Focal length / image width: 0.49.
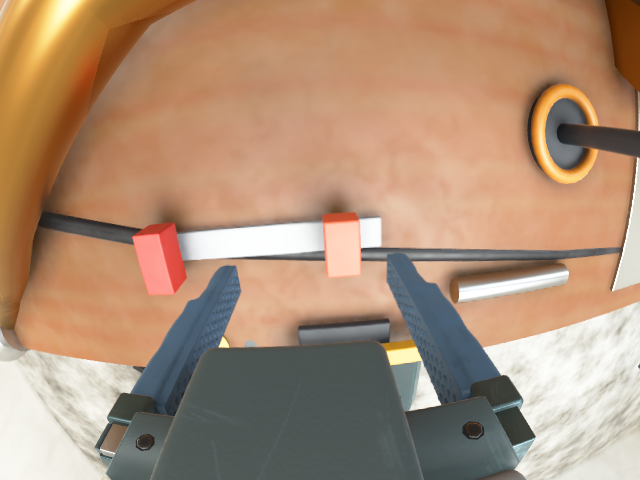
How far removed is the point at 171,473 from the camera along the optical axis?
0.025 m

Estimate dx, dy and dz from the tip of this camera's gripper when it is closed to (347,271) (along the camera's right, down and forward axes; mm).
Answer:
(28, 9, 96)

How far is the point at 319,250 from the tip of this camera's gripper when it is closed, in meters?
0.130

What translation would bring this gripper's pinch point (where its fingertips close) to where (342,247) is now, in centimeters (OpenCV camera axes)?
(2.3, -1.2, 8.8)

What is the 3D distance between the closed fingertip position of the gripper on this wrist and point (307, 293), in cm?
15.9

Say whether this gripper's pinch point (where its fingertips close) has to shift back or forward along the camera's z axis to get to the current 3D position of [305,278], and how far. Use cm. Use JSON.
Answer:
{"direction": "forward", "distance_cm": 14.9}

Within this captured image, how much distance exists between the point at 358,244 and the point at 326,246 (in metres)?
0.026

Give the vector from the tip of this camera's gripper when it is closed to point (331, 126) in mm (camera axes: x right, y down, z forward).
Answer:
(14, -120, 99)

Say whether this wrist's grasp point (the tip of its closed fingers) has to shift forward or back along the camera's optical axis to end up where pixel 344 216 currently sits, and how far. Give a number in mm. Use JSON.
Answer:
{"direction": "forward", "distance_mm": 94}

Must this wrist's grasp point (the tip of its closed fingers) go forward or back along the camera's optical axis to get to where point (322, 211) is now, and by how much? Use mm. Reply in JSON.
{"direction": "forward", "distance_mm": 125}

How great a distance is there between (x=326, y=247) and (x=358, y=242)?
0.087 ft

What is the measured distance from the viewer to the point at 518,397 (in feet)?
0.202

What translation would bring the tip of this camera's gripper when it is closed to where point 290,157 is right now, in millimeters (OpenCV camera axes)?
(-23, -93, 108)

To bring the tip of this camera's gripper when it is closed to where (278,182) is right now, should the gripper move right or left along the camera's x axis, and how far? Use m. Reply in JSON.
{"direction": "left", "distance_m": 0.034}

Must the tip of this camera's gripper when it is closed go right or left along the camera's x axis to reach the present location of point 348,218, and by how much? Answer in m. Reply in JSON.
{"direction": "right", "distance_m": 0.028}

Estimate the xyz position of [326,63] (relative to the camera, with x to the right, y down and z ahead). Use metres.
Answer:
(0.006, -0.156, 0.246)

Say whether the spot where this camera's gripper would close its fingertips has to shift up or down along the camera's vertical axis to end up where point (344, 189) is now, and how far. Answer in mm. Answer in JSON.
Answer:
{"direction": "up", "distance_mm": 65}

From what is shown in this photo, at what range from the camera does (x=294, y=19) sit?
23.1 cm

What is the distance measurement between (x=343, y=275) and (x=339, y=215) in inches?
2.02

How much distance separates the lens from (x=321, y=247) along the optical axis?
0.296 m
